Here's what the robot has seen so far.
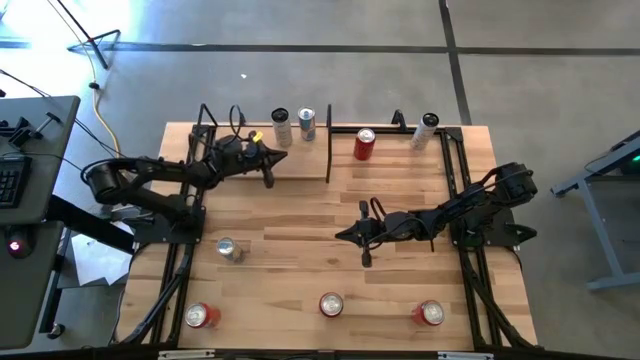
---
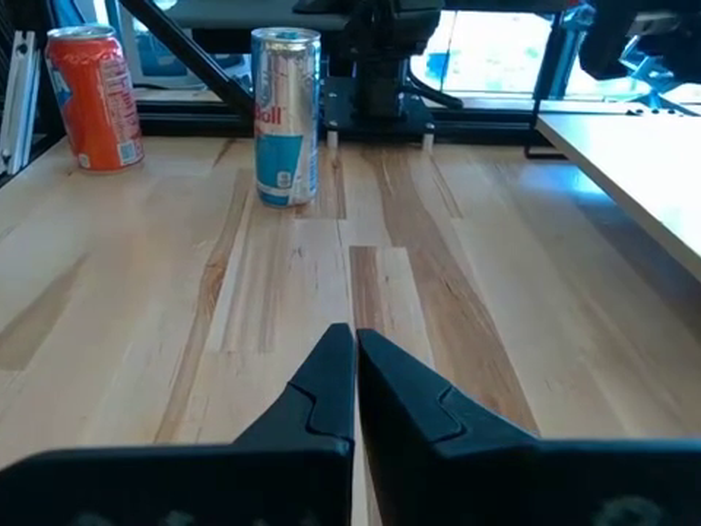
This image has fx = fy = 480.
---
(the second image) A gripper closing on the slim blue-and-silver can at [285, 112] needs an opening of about 0.049 m.
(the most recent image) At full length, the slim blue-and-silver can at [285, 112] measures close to 0.136 m.
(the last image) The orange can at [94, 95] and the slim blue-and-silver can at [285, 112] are 0.178 m apart.
